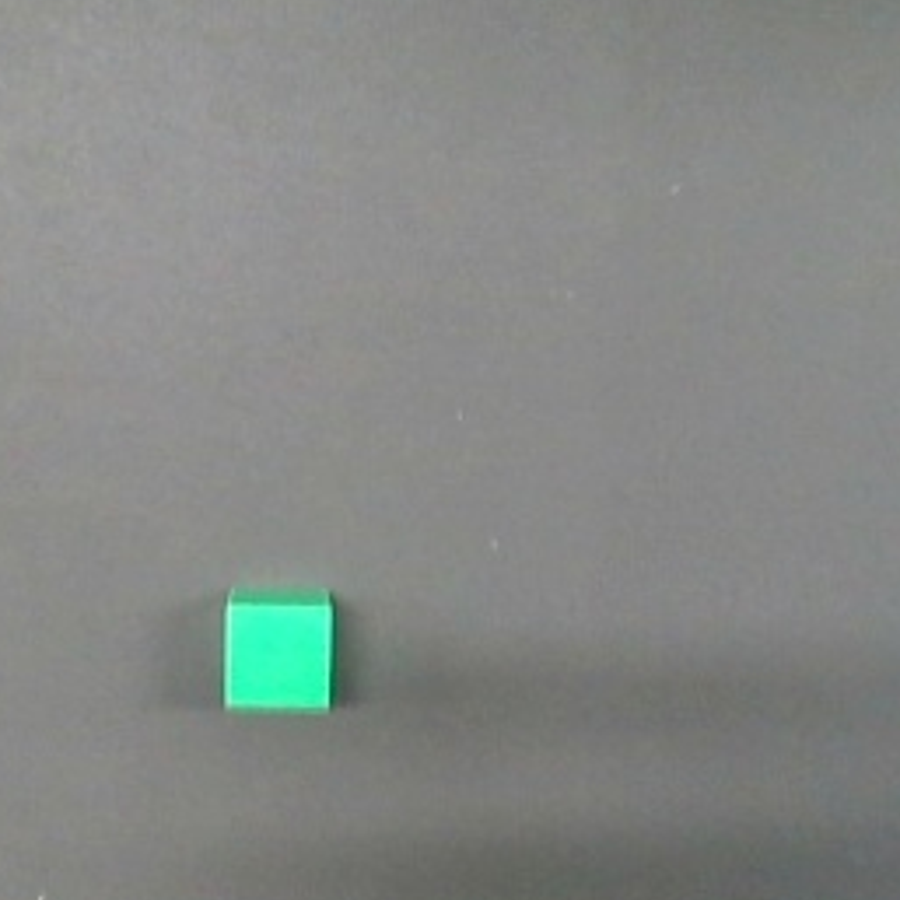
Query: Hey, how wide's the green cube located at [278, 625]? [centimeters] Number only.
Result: 3.5
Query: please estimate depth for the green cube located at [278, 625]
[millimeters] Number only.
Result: 459
